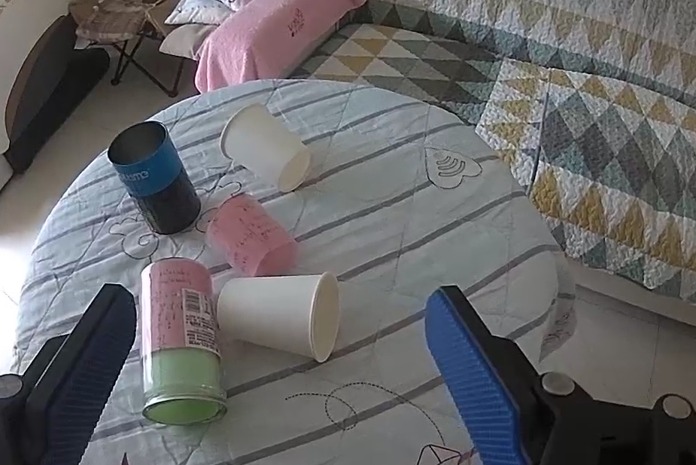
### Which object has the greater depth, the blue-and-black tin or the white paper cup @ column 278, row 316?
blue-and-black tin

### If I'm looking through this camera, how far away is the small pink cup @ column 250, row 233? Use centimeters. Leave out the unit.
40.3

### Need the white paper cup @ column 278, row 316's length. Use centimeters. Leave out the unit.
10.0

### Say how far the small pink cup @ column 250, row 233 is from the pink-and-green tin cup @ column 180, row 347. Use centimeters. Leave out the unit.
11.9

